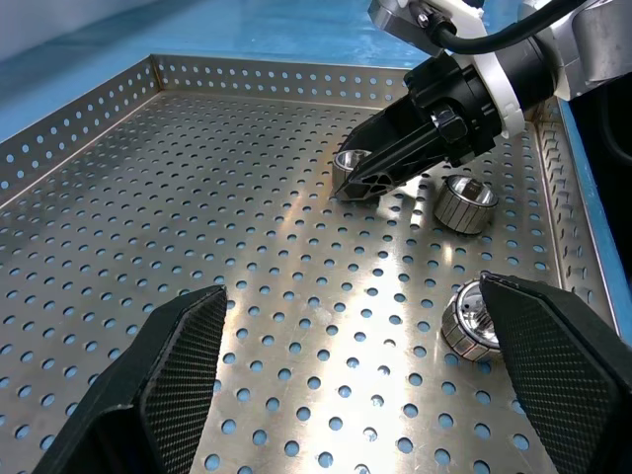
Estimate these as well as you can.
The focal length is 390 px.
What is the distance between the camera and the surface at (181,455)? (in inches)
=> Maybe 2.8 inches.
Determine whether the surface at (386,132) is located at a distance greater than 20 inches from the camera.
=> no
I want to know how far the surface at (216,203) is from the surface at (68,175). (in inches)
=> I get 5.6 inches.
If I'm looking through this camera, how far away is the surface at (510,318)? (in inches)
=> It's roughly 3.6 inches from the lens.
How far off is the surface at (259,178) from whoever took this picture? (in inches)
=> 12.8 inches or so.
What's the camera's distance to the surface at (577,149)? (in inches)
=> 10.7 inches or so.
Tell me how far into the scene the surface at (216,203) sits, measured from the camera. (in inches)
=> Its depth is about 12.0 inches.
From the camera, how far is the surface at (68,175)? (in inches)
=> Roughly 13.1 inches from the viewpoint.
